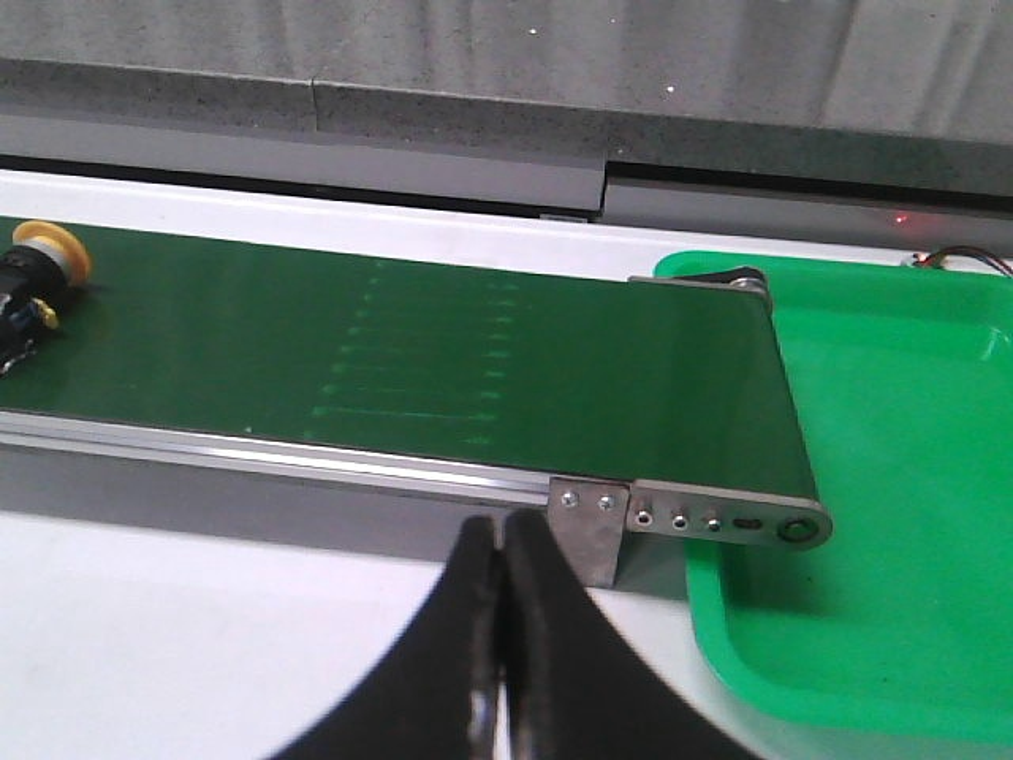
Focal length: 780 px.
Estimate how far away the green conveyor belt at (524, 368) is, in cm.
37.8
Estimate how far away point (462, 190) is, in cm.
63.0
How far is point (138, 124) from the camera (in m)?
0.61
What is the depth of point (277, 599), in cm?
35.6
